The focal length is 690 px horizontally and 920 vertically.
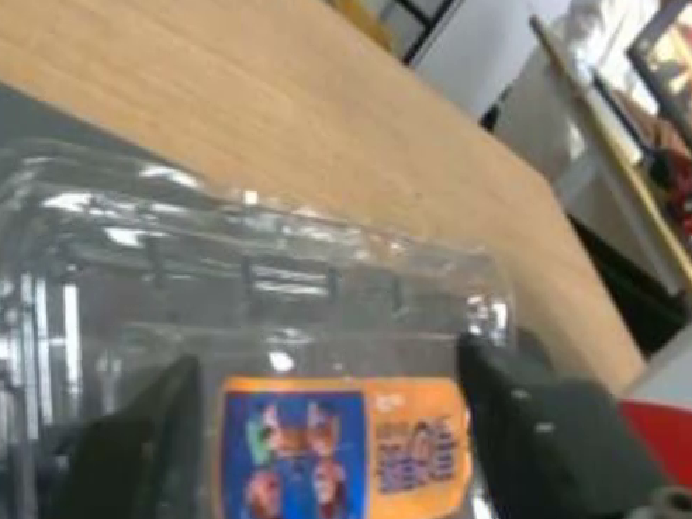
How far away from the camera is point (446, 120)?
2.247 ft

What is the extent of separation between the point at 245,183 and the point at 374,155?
169mm

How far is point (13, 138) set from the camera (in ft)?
0.787

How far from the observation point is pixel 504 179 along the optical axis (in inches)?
28.75

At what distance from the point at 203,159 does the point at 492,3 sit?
302.9 cm

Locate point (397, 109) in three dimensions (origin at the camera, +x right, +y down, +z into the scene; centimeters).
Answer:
(4.1, -9.3, 59.1)

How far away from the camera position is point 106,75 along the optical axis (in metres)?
0.308

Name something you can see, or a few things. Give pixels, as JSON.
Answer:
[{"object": "lid", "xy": [260, 395]}]

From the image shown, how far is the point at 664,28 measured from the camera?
138.2 centimetres

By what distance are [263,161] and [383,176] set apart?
0.133 metres

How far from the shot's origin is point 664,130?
1.531 metres

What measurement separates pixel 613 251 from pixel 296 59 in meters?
1.149

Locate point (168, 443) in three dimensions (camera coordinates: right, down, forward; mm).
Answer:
(-27, 21, 99)

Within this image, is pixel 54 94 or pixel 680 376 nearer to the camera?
pixel 54 94

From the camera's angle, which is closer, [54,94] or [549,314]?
[54,94]

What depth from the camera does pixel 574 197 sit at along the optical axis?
1.501m

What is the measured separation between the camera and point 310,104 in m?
0.462
